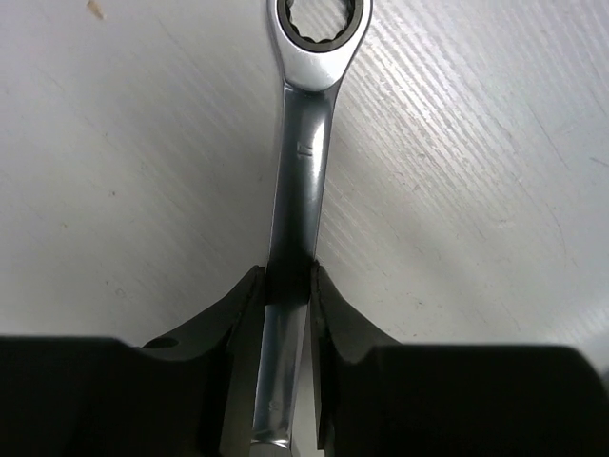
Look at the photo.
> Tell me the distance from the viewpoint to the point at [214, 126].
Roughly 130 millimeters
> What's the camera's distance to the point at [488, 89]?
Roughly 124 millimeters
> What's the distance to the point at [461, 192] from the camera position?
Roughly 135 millimeters
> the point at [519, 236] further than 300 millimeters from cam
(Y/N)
N
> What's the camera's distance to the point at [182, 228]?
Roughly 143 millimeters
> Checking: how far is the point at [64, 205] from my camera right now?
Roughly 142 millimeters
